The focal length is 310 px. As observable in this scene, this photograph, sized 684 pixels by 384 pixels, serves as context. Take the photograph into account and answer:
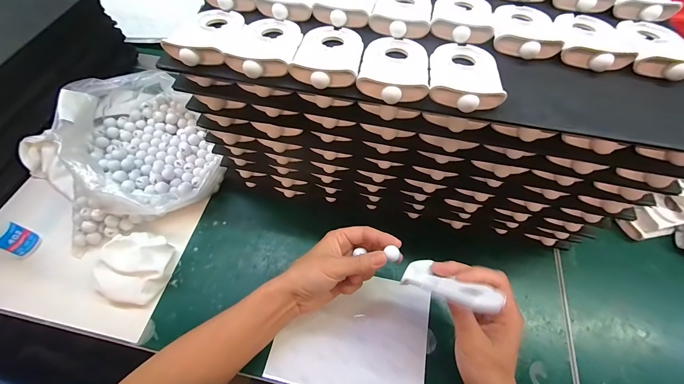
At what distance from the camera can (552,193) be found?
0.323 m

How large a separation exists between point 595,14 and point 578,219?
217 millimetres

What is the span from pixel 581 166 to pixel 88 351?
1182 millimetres

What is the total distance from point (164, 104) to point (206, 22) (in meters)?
0.270

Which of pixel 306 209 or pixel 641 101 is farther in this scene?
pixel 306 209

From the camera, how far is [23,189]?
45.0 centimetres

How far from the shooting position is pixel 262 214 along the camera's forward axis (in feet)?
1.420

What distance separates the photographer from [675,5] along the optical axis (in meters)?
0.304

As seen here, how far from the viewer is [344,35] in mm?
292

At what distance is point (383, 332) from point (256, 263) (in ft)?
0.597

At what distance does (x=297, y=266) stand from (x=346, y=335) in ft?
0.373

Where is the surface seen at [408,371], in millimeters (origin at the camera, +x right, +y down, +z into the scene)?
(74, 200, 342)

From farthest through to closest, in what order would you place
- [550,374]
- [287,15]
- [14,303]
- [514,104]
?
[14,303], [550,374], [287,15], [514,104]

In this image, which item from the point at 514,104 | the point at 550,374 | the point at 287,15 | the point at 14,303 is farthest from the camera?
the point at 14,303

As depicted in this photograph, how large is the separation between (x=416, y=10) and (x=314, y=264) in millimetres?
276

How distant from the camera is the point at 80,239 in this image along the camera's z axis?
39.7cm

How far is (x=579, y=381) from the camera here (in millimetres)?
339

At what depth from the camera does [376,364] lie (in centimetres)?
34.6

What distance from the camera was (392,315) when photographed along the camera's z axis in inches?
14.74

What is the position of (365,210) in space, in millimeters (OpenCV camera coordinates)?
(33, 26, 432)

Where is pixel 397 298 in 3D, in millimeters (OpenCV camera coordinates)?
(70, 134, 385)

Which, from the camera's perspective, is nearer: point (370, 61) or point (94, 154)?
point (370, 61)

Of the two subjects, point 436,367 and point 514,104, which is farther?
point 436,367
